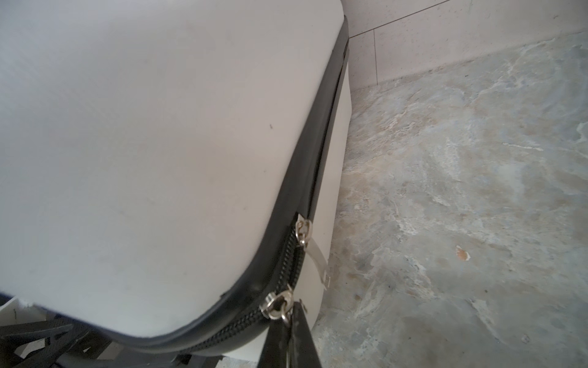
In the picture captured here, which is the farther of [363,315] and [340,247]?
[340,247]

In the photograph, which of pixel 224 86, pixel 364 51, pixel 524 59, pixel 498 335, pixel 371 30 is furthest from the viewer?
pixel 364 51

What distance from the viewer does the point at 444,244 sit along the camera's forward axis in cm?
17.3

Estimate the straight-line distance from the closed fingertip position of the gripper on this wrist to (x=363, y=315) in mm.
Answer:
103

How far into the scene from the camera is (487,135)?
221 mm

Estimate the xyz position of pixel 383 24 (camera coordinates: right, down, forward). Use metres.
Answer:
(0.167, -0.270, 0.343)

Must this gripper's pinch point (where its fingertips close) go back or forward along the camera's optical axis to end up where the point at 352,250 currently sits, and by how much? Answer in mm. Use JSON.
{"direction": "forward", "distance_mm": 107}

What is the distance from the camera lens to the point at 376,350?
0.148 metres

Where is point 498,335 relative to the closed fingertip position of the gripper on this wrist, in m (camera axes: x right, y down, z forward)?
(0.137, 0.030, 0.035)

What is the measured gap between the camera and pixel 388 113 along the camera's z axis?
0.307 metres

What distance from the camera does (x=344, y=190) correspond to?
0.250 m

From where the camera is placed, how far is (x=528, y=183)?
0.177 metres

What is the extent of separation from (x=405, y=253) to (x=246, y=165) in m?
0.174

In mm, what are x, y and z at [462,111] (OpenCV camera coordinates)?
(222, -101, 255)

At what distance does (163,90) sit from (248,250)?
5.0cm

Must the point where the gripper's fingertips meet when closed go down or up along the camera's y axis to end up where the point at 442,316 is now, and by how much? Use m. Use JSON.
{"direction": "down", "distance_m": 0.027}

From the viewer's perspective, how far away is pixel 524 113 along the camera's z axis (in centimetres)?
22.0

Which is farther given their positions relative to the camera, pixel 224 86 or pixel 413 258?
pixel 413 258

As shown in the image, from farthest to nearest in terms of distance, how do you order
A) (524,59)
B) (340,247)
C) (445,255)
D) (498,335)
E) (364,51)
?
(364,51) > (524,59) > (340,247) > (445,255) > (498,335)

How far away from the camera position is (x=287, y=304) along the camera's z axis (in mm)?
75

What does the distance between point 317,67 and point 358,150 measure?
180 mm

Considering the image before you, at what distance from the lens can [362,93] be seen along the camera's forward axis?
1.215ft

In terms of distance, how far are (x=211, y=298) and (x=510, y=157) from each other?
11.10 inches

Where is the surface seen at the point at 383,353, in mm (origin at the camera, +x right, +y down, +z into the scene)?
(71, 103, 146)

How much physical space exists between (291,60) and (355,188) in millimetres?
179

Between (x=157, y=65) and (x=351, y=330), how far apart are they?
188 millimetres

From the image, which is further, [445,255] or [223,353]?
[445,255]
